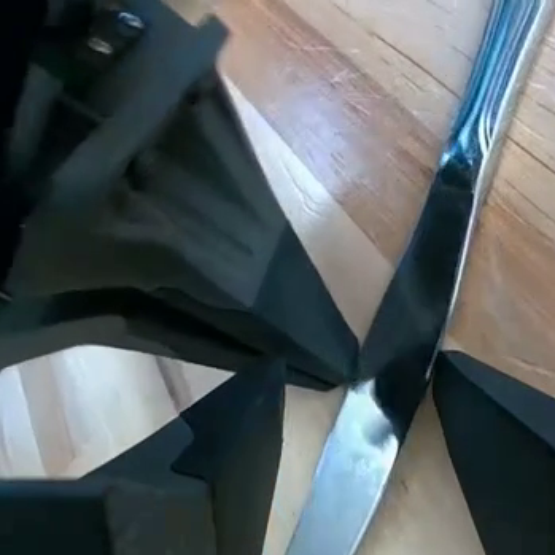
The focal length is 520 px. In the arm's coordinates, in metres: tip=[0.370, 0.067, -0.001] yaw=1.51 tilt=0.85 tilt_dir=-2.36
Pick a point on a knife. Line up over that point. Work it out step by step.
Knife: at (414, 318)
Where the gripper would land: (395, 377)
Gap right in the image ≈ 0.004 m
Gap up in the image ≈ 0.013 m
Image right, in the arm's axes = (cos(yaw), sin(yaw)) = (cos(1.51), sin(1.51)) = (0.061, 0.998)
Image up, in the arm's axes = (-sin(yaw), cos(yaw)) = (-0.998, 0.061)
Move = gap right * image right + gap up * image up = 0.004 * (0.061, 0.998) + 0.013 * (-0.998, 0.061) = (-0.013, 0.005) m
Goal = tip + move = (0.370, 0.067) + (-0.013, 0.005) = (0.357, 0.072) m
Length of the move = sqrt((-0.013)^2 + 0.005^2) = 0.014 m
Lined up before moving (within 0.02 m)? 0.014 < 0.02, so yes
